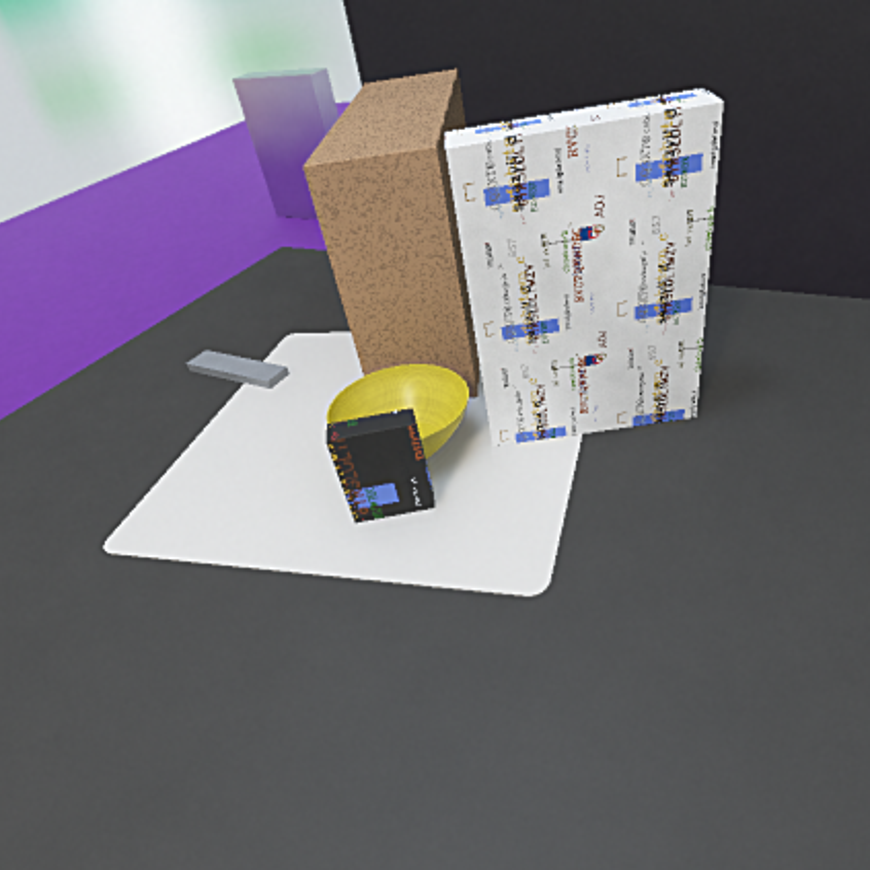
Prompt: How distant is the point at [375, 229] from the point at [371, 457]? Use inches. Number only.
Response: 5.9

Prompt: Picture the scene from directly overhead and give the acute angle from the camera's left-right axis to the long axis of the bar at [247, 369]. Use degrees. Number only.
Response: 32

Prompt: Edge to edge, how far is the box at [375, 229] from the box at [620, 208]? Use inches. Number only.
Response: 1.3

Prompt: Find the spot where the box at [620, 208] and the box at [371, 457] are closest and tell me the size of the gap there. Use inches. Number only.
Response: 2.1

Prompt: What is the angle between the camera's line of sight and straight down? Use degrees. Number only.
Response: 55

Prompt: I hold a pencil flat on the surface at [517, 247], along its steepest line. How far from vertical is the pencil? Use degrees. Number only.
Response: 0

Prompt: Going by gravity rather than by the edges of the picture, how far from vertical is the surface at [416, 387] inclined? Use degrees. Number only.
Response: 34

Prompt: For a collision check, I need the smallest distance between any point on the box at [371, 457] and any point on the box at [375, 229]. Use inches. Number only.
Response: 4.0

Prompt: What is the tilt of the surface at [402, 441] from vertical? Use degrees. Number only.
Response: 0

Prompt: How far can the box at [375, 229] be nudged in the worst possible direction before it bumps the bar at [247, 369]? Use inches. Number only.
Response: 3.2

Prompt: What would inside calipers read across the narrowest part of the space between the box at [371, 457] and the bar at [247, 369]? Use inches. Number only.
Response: 7.2

